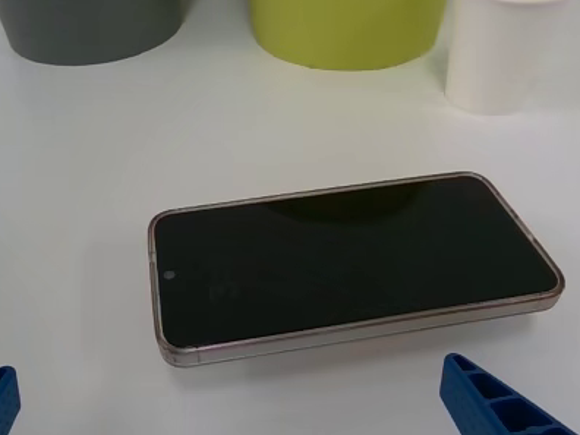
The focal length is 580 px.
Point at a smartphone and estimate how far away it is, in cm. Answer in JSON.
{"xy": [416, 254], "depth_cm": 24.0}
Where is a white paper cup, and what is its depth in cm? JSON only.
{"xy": [503, 25], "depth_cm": 33.7}
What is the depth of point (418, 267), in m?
0.234
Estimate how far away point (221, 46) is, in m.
0.486
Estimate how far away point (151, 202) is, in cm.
33.2
